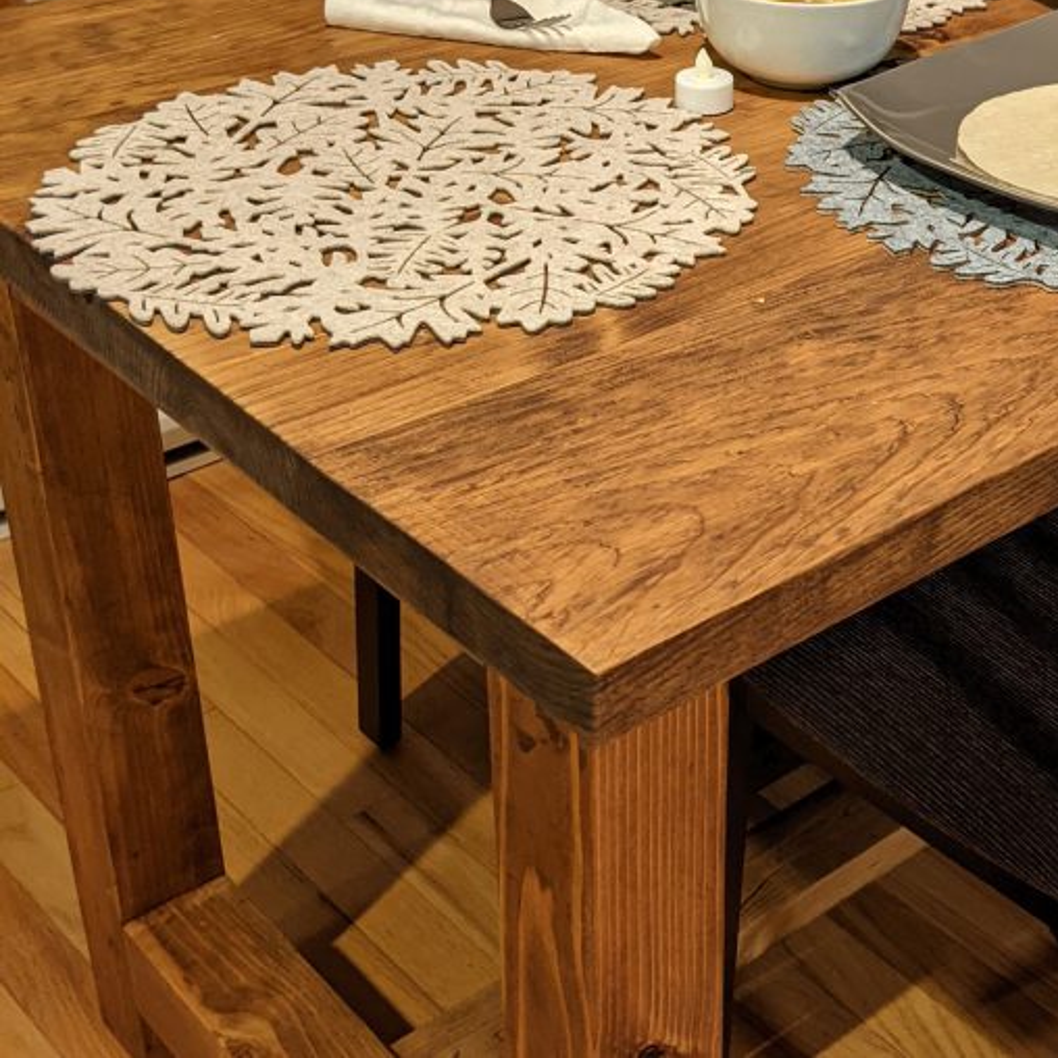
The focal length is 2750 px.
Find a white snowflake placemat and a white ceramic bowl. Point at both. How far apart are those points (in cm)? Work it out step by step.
White snowflake placemat: pixel (392, 205), depth ≈ 146.5 cm
White ceramic bowl: pixel (802, 26), depth ≈ 157.3 cm
Offset across the image ≈ 25.1 cm
Depth offset = 157.3 - 146.5 = 10.8 cm
Straight-line distance = √(offset across the image² + depth offset²) = √(25.1² + 10.8²) = 27.3 cm
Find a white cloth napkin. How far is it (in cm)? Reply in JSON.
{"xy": [467, 3], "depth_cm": 170.3}
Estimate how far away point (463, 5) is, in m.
1.699
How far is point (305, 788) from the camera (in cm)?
213.2
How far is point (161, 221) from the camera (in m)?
1.441
